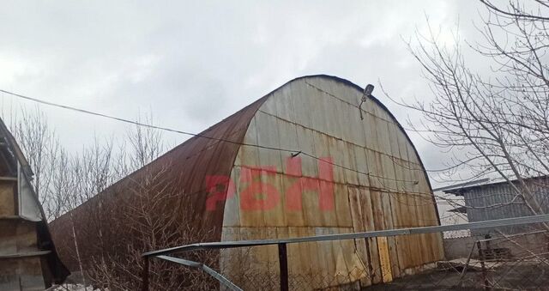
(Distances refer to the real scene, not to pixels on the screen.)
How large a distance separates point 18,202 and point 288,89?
787cm

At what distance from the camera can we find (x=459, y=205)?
168 inches

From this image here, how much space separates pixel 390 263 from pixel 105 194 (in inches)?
367

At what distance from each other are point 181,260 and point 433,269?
15.6m

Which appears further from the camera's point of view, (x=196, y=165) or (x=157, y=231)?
(x=196, y=165)

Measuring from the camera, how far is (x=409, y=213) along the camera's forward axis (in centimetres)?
1677

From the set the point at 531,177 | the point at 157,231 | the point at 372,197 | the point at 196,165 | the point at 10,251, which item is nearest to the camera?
the point at 531,177

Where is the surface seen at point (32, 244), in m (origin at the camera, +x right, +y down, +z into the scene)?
(-3.20, 1.30, 5.70)

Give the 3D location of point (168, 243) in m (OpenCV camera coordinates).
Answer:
(-2.18, 2.01, 8.89)

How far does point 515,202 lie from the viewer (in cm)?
401

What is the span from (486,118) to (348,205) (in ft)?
31.5

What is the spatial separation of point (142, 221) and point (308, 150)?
16.8ft

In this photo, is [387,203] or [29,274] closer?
[29,274]

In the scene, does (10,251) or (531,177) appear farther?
(10,251)

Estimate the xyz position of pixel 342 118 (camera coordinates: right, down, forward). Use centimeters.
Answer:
(228, -89, 1444)

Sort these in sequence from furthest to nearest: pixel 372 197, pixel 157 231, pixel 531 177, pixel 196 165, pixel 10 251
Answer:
pixel 372 197 > pixel 196 165 > pixel 157 231 > pixel 10 251 > pixel 531 177

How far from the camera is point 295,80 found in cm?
1248

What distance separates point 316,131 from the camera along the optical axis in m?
13.0

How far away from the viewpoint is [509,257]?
399cm

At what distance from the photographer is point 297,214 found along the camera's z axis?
1102cm

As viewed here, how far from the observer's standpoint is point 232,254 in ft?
28.8

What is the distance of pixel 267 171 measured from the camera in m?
10.5

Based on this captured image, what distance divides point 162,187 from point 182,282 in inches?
119
